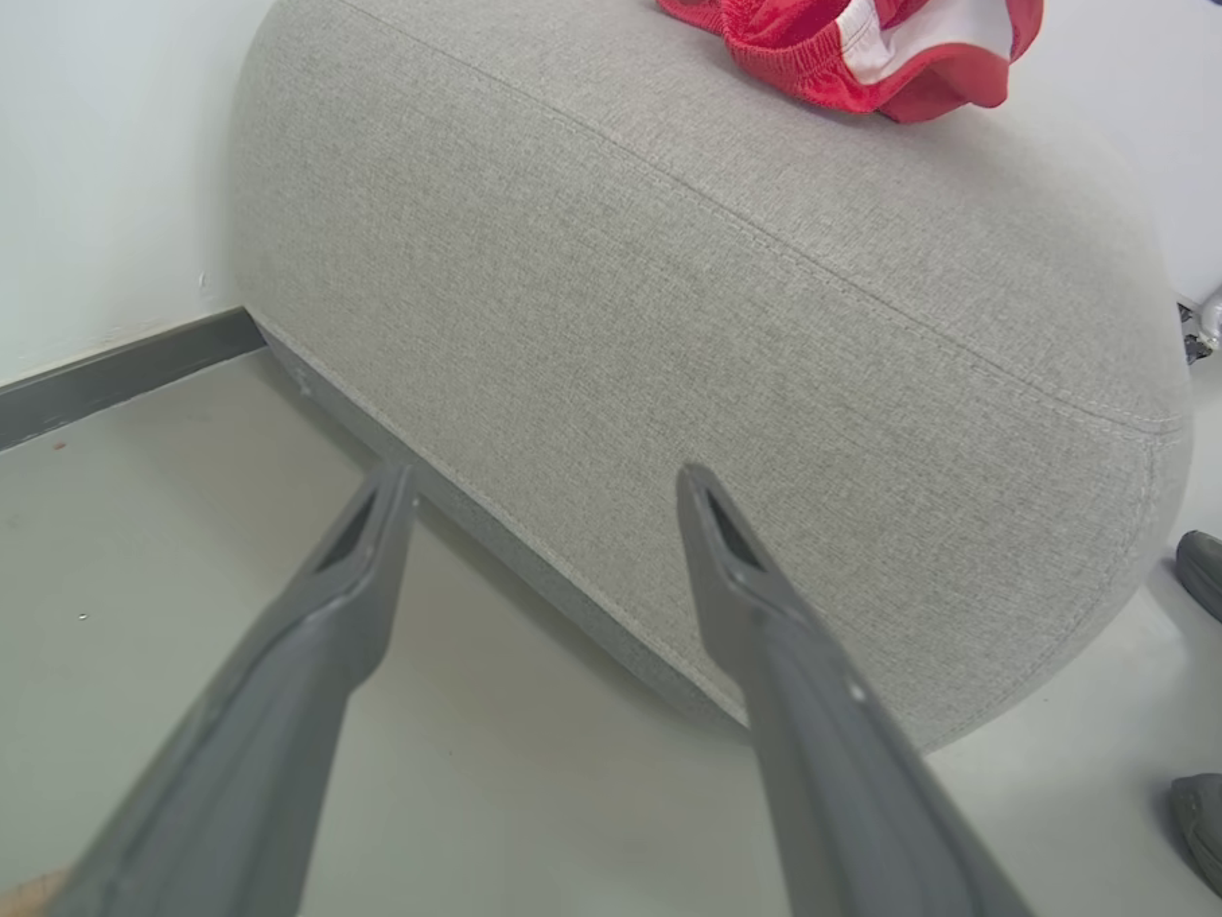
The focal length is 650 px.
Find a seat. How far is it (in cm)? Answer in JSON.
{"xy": [752, 353], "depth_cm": 26.8}
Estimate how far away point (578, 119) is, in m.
0.291
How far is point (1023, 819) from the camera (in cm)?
47.4
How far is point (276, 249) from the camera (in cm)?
40.4
